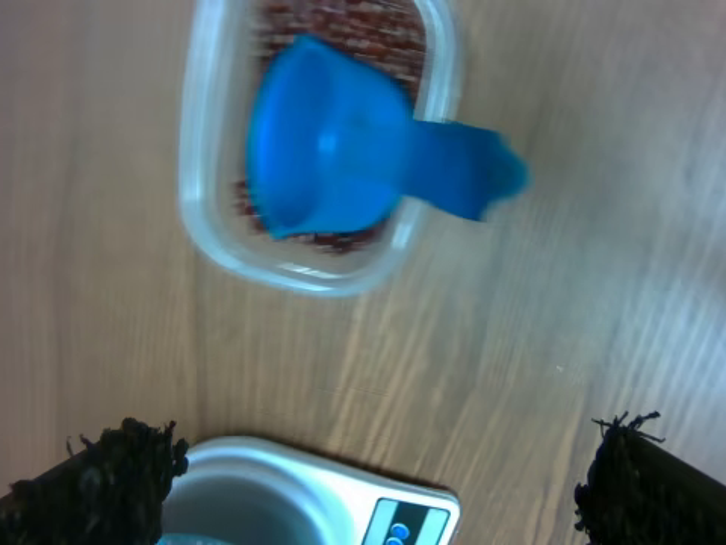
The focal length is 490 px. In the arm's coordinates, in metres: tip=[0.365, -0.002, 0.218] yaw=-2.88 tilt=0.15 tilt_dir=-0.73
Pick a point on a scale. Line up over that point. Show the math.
Scale: pixel (260, 494)
Spot straight below the gripper: (413, 246)
Error right in the picture ≈ -0.097 m
Error up in the picture ≈ -0.175 m
Picture right, in the arm's axes = (cos(yaw), sin(yaw)) = (cos(-2.88), sin(-2.88)) = (-0.966, -0.259)
Picture up, in the arm's axes = (-sin(yaw), cos(yaw)) = (0.259, -0.966)
Move = error right × picture right + error up × picture up = -0.097 × (-0.966, -0.259) + (-0.175) × (0.259, -0.966) = (0.048, 0.194) m
Goal = tip + move = (0.365, -0.002) + (0.048, 0.194) = (0.413, 0.192) m
Length of the move = √(0.048² + 0.194²) = 0.200 m
Lined up already (within 0.02 m)? 0.200 ≥ 0.02, so no
